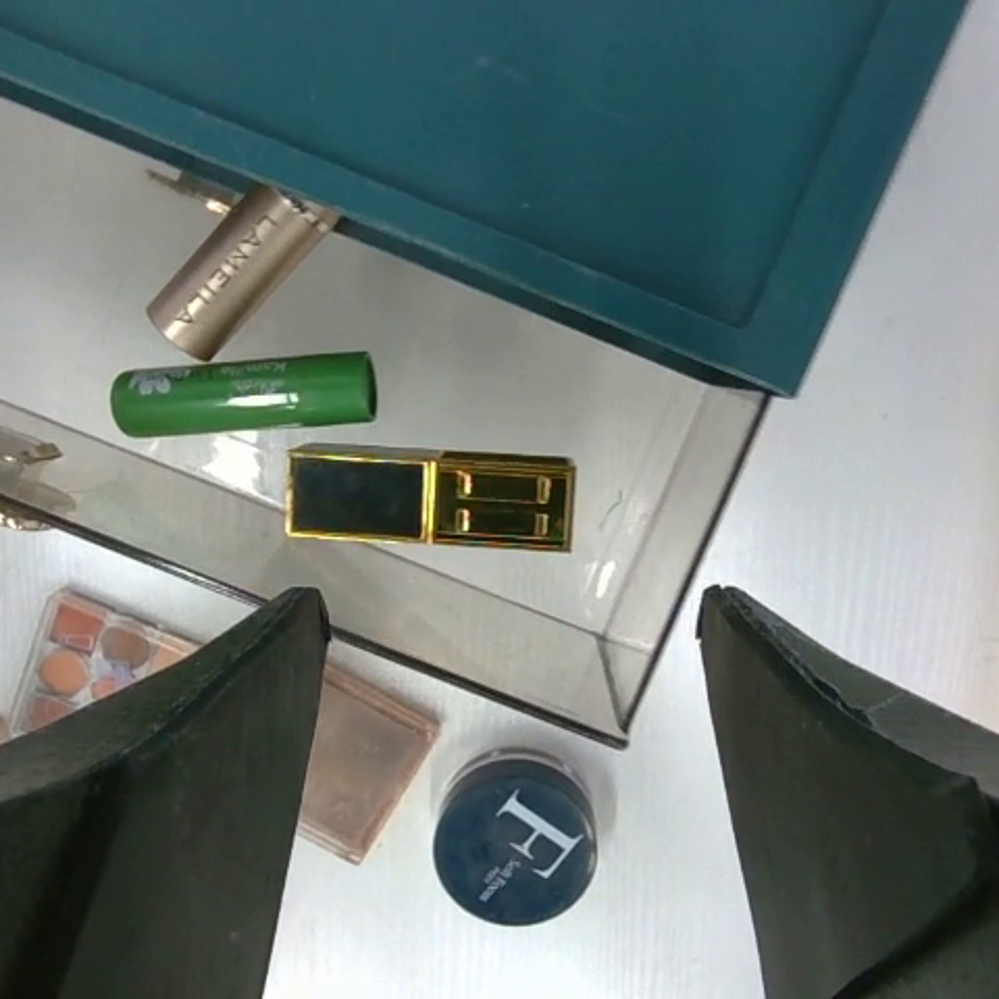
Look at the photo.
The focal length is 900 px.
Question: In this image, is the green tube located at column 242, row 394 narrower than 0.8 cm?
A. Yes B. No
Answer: B

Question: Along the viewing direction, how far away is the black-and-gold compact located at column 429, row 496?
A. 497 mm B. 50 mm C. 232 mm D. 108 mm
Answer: C

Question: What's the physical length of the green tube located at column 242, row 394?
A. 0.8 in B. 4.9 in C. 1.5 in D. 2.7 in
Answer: D

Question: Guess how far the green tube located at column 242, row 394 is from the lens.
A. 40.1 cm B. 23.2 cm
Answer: B

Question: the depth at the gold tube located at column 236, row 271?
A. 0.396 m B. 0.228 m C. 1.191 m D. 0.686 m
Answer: B

